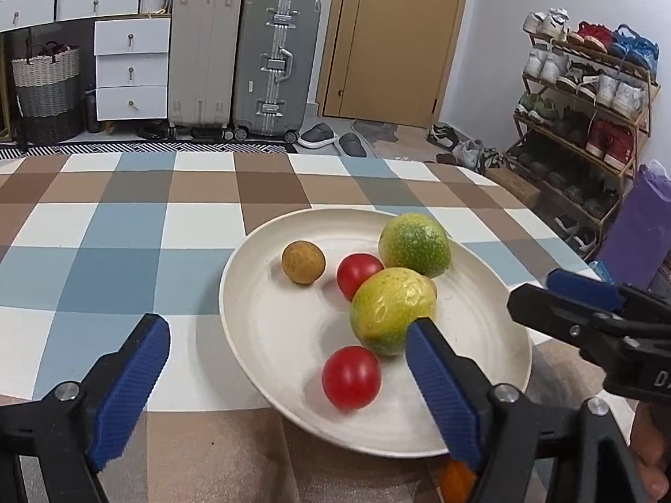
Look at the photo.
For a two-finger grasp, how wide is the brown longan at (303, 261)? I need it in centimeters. 3.4
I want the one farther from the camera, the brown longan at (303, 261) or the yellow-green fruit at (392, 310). brown longan
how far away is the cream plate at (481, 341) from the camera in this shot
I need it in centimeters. 23.6
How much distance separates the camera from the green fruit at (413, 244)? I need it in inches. 10.3
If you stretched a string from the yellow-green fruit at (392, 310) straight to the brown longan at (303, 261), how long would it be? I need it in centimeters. 8.4
